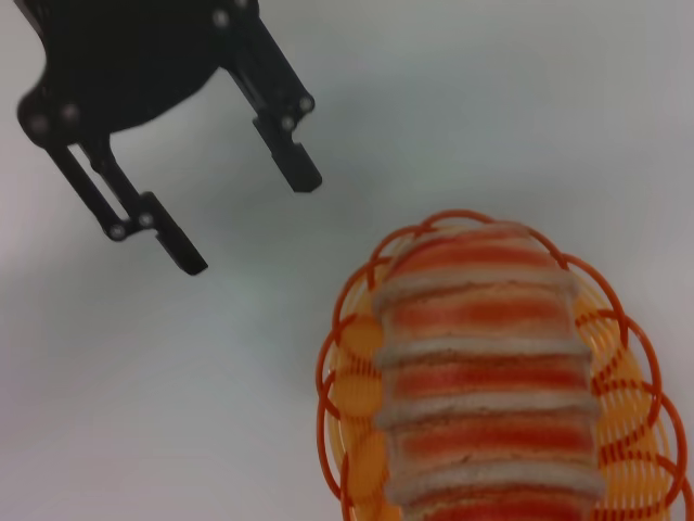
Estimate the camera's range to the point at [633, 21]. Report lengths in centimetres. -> Around 35.9 cm.
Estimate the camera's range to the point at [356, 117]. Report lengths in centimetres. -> Around 34.9 cm.
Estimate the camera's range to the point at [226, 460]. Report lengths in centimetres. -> Around 29.8 cm.
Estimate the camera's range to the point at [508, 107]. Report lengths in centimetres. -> Around 34.7 cm.
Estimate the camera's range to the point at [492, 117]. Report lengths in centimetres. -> Around 34.5 cm.
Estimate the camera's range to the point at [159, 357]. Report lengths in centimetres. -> Around 31.3 cm.
